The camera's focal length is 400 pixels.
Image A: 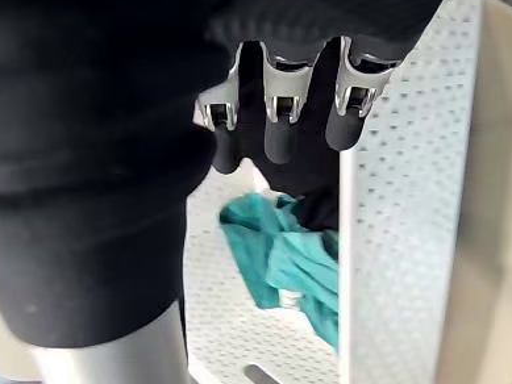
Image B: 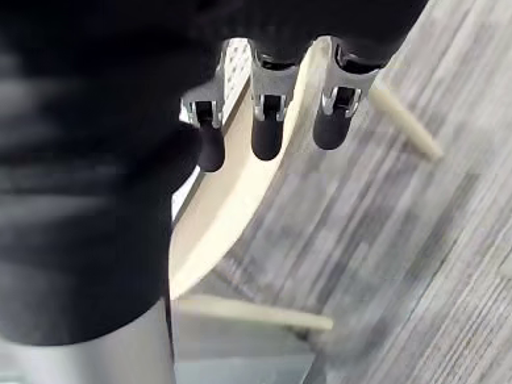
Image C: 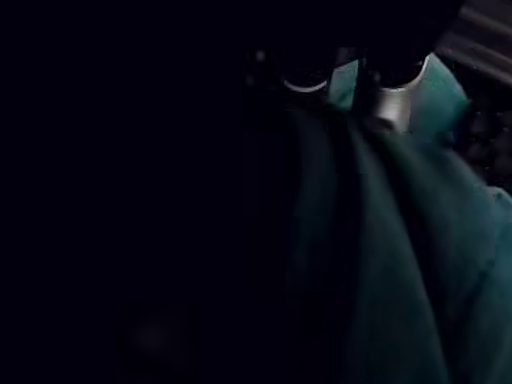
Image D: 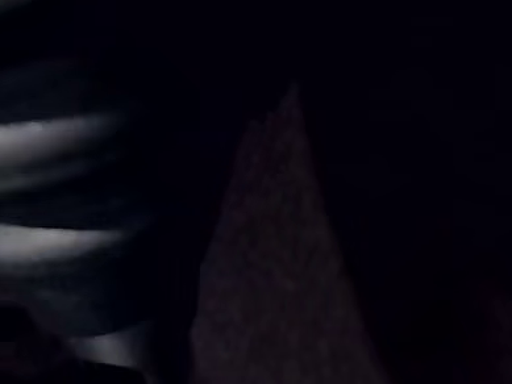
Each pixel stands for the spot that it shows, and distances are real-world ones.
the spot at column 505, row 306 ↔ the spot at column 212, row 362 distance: 5 cm.
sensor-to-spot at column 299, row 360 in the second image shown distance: 66 cm.
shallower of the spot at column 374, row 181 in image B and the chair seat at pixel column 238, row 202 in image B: The chair seat at pixel column 238, row 202 in image B.
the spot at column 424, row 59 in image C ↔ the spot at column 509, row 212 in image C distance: 4 cm.
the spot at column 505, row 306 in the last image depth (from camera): 6 cm.
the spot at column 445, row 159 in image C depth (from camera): 7 cm.
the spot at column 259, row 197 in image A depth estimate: 44 cm.
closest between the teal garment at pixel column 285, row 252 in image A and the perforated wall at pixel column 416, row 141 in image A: The perforated wall.
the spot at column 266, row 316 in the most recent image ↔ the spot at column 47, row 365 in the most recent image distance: 5 cm.
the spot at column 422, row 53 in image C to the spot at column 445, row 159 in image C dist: 3 cm.
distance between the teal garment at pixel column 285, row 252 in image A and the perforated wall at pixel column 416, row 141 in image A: 19 cm.
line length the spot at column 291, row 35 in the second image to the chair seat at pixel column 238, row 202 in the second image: 31 cm.
